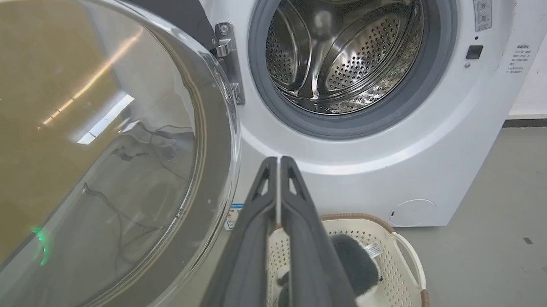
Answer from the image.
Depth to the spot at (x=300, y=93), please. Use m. 0.84
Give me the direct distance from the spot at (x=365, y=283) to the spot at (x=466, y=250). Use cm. 35
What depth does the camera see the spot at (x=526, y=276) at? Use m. 0.52
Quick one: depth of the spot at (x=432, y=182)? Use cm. 53
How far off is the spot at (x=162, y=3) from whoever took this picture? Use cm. 25
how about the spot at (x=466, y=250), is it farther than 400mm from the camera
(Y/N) Y
